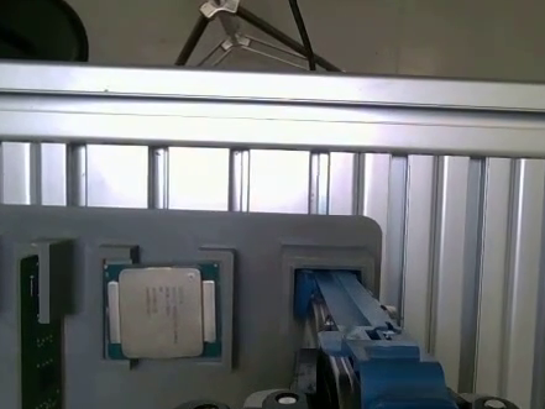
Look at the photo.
What's the range from the camera to the point at (x=522, y=215)?
A) 12.7 cm
B) 24.3 cm
C) 6.6 cm
D) 3.5 cm
B

What's the range from the camera to the point at (x=438, y=218)?
A) 24.4 cm
B) 16.3 cm
A

What's the range from the camera to the point at (x=47, y=183)?
A) 6.8 cm
B) 25.0 cm
C) 13.0 cm
D) 48.0 cm
B

